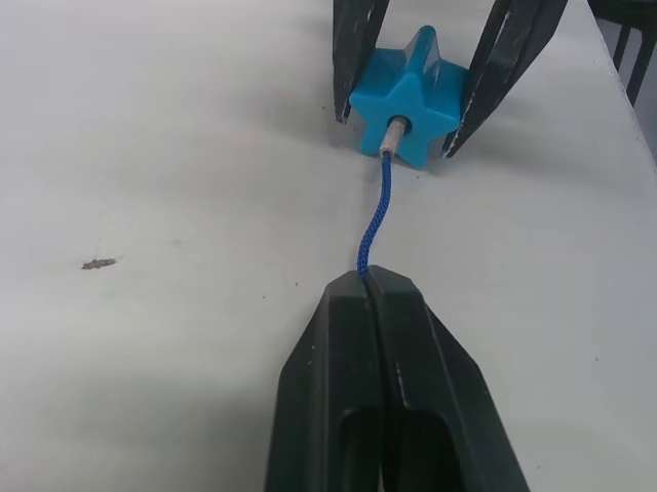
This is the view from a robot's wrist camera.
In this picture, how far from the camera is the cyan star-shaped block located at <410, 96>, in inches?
Approximately 4.4 in.
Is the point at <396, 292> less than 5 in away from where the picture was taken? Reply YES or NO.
YES.
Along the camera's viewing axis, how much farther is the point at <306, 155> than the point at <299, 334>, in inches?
Approximately 1.4 in.
